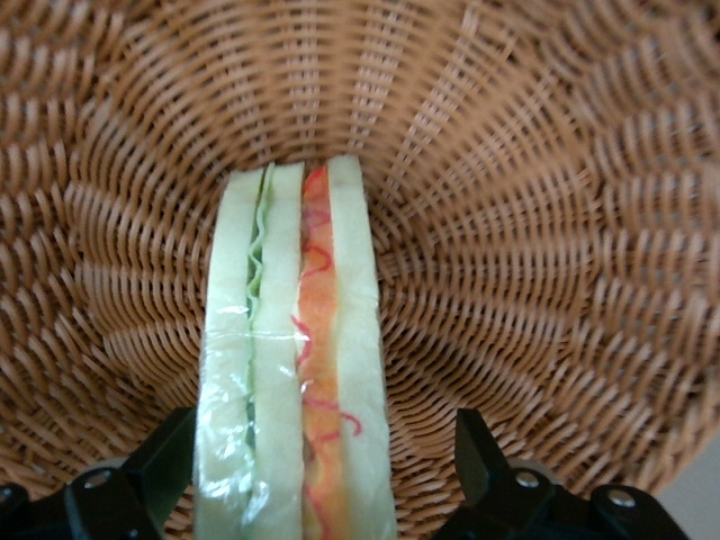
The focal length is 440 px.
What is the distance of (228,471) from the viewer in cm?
10.6

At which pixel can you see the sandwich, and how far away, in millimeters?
[295, 359], 116 millimeters

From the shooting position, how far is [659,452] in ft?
0.518

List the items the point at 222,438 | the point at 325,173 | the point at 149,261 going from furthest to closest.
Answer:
1. the point at 149,261
2. the point at 325,173
3. the point at 222,438

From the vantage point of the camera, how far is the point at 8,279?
0.162 m

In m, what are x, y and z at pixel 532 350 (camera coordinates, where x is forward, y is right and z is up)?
(0.189, 0.073, -0.032)

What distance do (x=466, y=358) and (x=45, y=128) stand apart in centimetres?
18.6

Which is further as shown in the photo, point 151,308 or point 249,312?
point 151,308

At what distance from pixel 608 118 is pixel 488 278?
2.79 inches

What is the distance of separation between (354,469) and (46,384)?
0.145 meters

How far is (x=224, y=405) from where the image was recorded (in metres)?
0.112

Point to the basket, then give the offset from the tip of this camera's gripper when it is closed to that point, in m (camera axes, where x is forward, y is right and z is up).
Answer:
(539, 226), offset (0.009, 0.082, 0.072)

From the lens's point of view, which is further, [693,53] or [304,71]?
[304,71]

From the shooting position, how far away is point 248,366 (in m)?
0.115

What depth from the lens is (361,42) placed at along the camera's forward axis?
0.152m

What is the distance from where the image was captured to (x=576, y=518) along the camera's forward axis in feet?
0.323

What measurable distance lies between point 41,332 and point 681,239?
0.244 meters

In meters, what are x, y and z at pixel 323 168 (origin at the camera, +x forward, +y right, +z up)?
(0.151, -0.014, 0.037)

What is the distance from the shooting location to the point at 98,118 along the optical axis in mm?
161
